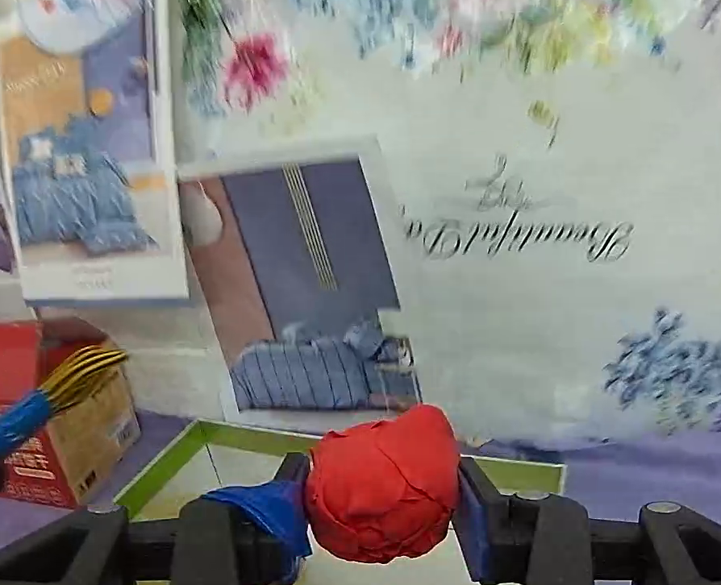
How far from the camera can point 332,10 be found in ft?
1.269

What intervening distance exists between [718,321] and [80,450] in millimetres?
524

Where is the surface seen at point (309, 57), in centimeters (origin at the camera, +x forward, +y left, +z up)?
(40.2, 3.7, 16.6)

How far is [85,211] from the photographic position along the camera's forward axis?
0.482 m

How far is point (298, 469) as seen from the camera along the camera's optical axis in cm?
12.9

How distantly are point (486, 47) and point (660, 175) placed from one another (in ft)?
0.468

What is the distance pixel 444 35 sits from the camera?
36.7 cm

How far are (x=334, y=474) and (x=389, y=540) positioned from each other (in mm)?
18

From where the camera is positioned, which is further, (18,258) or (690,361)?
(18,258)

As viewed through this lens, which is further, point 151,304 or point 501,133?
point 151,304

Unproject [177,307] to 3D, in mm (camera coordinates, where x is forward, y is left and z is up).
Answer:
(511, 161, -12)

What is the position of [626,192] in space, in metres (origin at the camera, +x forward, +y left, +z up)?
(0.369, -0.176, 0.068)

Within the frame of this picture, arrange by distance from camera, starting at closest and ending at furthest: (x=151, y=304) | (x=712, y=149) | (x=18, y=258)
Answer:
(x=712, y=149), (x=151, y=304), (x=18, y=258)

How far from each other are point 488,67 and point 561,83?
0.049 meters

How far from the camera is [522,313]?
0.419 meters

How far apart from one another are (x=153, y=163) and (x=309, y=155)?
14.5 cm

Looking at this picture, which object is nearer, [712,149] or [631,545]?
[631,545]

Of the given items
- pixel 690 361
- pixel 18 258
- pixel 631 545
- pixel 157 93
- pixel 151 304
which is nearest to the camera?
pixel 631 545

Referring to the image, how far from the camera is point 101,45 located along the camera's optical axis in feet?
1.440

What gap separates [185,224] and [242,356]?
12.4 centimetres

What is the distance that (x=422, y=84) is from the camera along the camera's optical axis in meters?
0.383

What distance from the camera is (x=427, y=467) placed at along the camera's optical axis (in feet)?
0.370

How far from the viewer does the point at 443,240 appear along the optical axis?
0.417m
